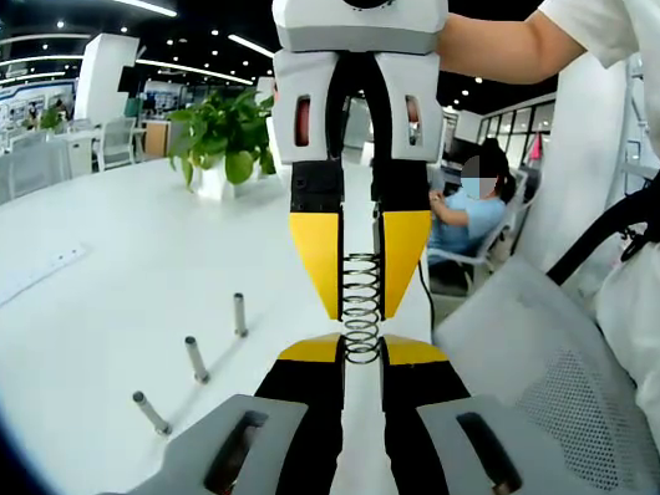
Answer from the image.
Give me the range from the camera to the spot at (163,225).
around 48.2 centimetres
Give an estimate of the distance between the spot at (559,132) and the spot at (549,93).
around 152.5 centimetres
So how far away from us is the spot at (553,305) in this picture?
around 19.0 centimetres
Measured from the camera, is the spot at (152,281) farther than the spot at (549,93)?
no
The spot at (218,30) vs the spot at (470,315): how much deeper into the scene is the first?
around 318.2 centimetres
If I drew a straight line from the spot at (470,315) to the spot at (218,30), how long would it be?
around 582.2 centimetres
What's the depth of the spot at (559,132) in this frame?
around 181.6 centimetres
